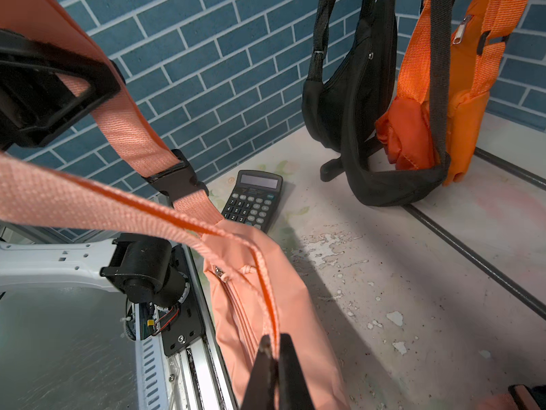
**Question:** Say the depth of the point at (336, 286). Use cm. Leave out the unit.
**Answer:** 37.4

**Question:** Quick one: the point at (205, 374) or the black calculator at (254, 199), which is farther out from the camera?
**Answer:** black calculator at (254, 199)

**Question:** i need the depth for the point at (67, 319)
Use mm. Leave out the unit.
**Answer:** 457

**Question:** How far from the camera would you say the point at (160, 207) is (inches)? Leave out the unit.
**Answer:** 3.3

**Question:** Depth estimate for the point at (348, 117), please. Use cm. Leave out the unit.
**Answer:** 36.8

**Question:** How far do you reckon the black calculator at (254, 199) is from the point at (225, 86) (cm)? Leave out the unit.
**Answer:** 27.0

